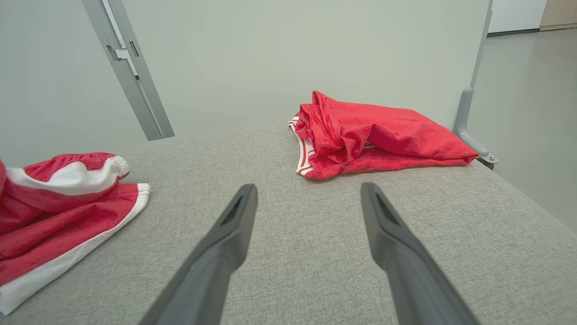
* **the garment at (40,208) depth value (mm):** 222
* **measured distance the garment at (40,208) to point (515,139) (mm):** 1393
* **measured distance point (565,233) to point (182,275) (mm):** 318
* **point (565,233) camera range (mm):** 216
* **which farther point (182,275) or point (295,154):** point (295,154)
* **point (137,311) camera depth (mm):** 196
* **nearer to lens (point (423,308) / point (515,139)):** point (423,308)
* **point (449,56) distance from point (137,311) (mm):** 970
